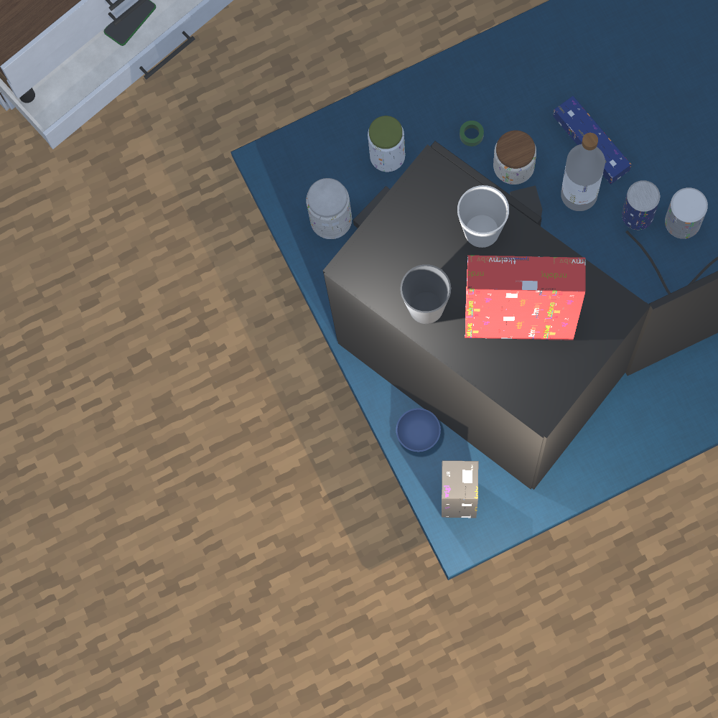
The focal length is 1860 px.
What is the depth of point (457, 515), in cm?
366.8
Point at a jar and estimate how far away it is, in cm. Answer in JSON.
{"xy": [386, 143], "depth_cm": 375.0}
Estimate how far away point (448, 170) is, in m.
3.38
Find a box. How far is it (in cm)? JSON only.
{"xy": [523, 296], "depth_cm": 304.2}
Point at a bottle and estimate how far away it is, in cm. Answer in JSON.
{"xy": [583, 174], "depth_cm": 365.5}
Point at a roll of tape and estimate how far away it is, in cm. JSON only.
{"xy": [471, 141], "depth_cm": 387.4}
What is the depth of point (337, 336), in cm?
373.1
